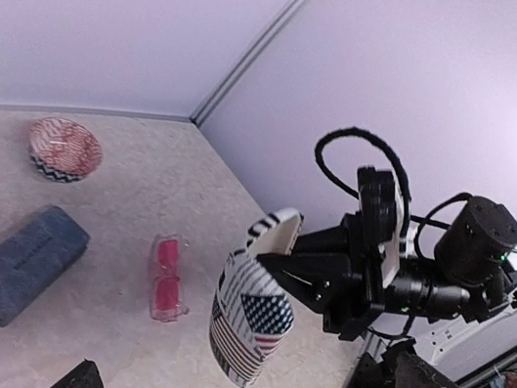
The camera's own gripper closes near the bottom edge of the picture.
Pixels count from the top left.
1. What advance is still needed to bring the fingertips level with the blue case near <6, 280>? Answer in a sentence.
Looking down the gripper's axis, the fingertips are behind the blue case near <6, 280> by 0.163 m.
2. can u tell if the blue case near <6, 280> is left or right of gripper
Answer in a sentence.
The side of the gripper that the blue case near <6, 280> is on is the left.
